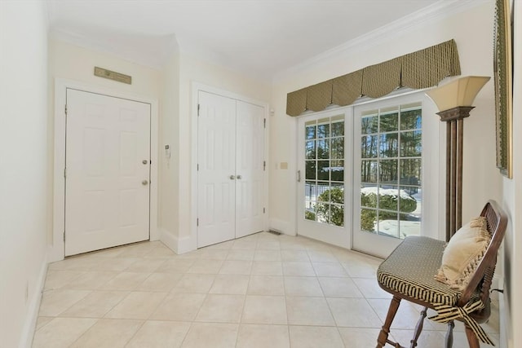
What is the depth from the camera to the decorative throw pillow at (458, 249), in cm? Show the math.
Opposite edges: (482, 216), (447, 285)
Real span across the view ≈ 35.3 cm
Span in the image = √((482 - 447)² + (285 - 216)²) = 77 px
Focal length ≈ 220 px
Distance = focal length · real span / span in the image = 220 · 35.3 / 77 = 100.9 cm
